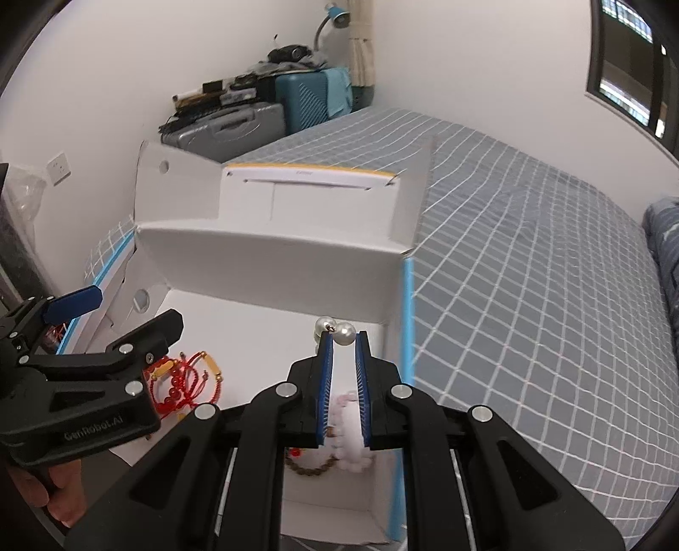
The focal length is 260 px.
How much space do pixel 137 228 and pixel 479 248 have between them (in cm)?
55.7

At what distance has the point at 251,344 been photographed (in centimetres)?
29.1

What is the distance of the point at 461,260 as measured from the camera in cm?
42.5

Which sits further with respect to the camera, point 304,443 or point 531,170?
point 531,170

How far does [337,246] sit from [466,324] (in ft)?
0.701

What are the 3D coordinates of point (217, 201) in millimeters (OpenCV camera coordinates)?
(-256, -147, 461)

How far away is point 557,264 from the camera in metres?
0.442

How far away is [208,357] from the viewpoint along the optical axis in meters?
0.263

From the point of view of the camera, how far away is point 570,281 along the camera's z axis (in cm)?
40.7

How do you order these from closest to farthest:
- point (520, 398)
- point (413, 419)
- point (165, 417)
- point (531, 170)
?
point (413, 419)
point (165, 417)
point (520, 398)
point (531, 170)

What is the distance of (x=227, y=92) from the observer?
2.416 feet

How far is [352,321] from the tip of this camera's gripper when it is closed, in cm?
19.2

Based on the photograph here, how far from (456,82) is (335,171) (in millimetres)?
886

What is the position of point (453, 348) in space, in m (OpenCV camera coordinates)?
(0.132, 0.091, 0.298)

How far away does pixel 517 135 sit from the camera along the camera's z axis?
2.596 ft

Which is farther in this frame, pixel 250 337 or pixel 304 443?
pixel 250 337

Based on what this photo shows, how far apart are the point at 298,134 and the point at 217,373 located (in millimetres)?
874

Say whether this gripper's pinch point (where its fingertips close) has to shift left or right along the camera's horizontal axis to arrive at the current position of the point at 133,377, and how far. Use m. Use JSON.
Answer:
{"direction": "left", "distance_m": 0.079}

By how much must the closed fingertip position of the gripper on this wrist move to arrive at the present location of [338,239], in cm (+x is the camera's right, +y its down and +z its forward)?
(-0.9, -7.0, 11.0)

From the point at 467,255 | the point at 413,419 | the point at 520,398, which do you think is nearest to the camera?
the point at 413,419

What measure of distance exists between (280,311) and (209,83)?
933 mm

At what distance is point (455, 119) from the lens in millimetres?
930

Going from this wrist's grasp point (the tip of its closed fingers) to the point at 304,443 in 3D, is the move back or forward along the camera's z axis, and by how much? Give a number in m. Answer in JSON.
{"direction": "back", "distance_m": 0.068}

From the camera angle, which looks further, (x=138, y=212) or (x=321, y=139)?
(x=321, y=139)

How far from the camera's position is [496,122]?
81.8cm

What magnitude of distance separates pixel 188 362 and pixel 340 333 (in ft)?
0.765

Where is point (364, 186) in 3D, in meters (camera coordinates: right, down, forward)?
(0.031, -0.158, 0.442)
